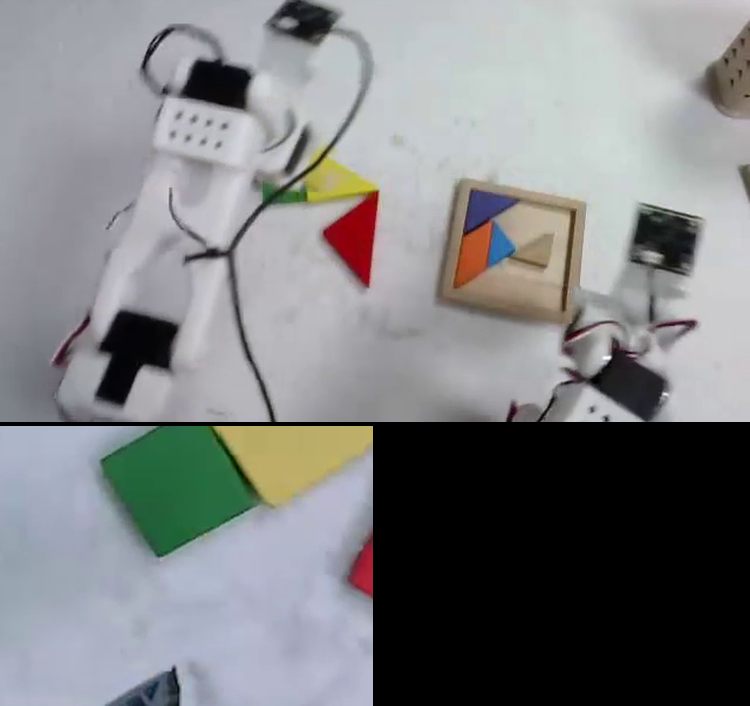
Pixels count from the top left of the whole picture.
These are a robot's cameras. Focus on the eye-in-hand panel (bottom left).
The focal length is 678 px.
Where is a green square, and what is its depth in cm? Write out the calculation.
Position in the image: (178, 481)
Endpoints: (128, 513), (228, 451)
Size in pixels = √((228 − 128)² + (513 − 451)²) = 118 px
Actual size ≈ 3.6 cm
Distance from the camera = focal length × actual size ÷ size in pixels = 678 × 3.6 ÷ 118 = 20.7 cm
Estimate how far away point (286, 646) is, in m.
0.224
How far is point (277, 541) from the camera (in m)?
0.217
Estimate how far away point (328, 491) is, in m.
0.214
